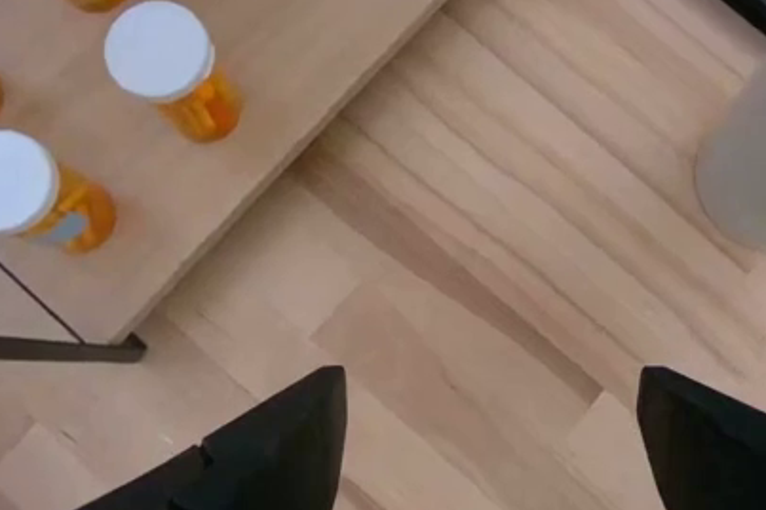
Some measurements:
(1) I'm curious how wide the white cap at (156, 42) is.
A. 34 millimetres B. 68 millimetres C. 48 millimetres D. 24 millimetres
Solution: C
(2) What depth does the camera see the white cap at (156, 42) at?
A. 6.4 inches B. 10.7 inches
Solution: B
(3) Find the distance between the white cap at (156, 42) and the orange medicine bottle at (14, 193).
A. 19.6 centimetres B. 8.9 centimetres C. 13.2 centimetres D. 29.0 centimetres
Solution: B
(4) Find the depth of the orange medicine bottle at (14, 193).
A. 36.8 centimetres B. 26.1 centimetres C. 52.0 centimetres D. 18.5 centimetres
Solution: B
